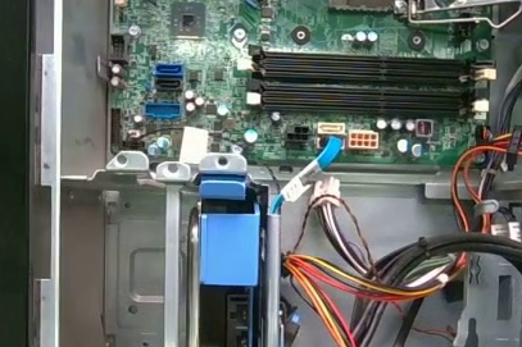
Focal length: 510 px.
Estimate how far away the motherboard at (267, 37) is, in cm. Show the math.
Physical size ≈ 24.2 cm
Edges: (110, 37), (491, 37)
Size in pixels = 491 - 110 = 381 px
Depth = focal length · physical size / size in pixels = 510 · 24.2 / 381 = 32.4 cm
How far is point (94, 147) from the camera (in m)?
0.293
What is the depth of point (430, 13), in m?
0.321
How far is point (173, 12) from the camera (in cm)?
31.7
